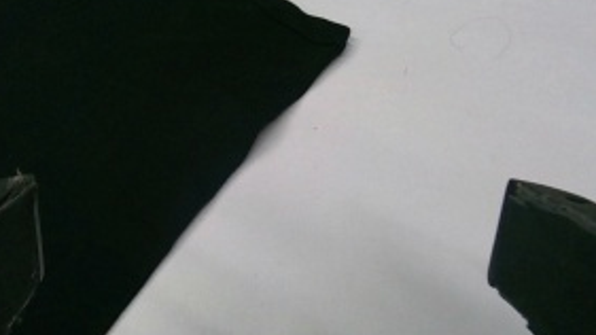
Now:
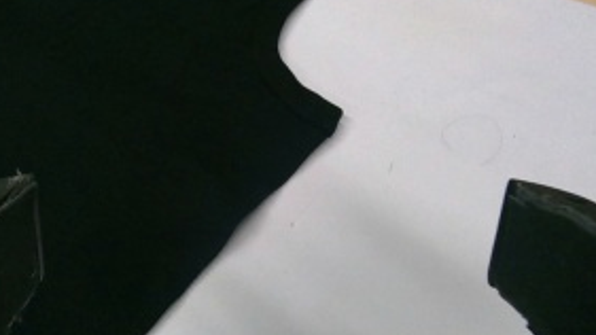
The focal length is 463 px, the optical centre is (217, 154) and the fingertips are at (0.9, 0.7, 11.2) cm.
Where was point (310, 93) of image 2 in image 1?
[316, 19]
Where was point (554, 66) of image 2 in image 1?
out of view
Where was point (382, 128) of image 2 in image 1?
[392, 40]
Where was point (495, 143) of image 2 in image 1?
[504, 39]
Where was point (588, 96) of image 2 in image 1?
out of view
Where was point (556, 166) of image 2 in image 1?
[566, 50]
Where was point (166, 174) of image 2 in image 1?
[181, 100]
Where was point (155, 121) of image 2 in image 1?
[166, 59]
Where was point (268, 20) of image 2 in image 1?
out of view
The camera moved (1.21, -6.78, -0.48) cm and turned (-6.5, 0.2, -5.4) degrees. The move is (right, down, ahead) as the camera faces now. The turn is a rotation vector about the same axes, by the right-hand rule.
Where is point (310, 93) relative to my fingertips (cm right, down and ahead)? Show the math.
Match in image 1: (316, 19)
Lens distortion: small
Without the rotation = (316, 19) rotated by (6.5, -0.2, 5.4) degrees = (333, -30)
Disparity in y = -30 - 93 = -123 px
Pixels from centre = -30 - 154 = -184 px
Depth = (focal length × move down - pixels from centre × move ahead) / disparity = (463 × (-6.78) - (-184) × (-0.48)) / (-123) = (-3139.14 - 88.32) / (-123) = -3227.46 / (-123) = 26.2 cm
Right of the camera = (x - centre x) × depth / focal length = (310 - 217) × 26.2 / 463 = 5.3 cm
Down from the camera = (y - centre y) × depth / focal length = (93 - 154) × 26.2 / 463 = -3.5 cm
Offset = (right, down, depth) - fingertips = (5.3, -3.5, 26.2) - (0.9, 0.7, 11.2) = (4.4, -4.2, 15.0) cm
If I closed now, would that point be between the fingertips? no
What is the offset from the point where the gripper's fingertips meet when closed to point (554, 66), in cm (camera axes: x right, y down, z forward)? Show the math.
Match in image 1: out of view, so can't triangulate
Depth ≈ 26.6 cm
Right of the camera ≈ 19.6 cm
Down from the camera ≈ -5.1 cm
Offset = (right, down, depth) - fingertips = (19.6, -5.1, 26.6) - (0.9, 0.7, 11.2) = (18.7, -5.8, 15.4) cm
If I closed now, would that point be between the fingertips? no
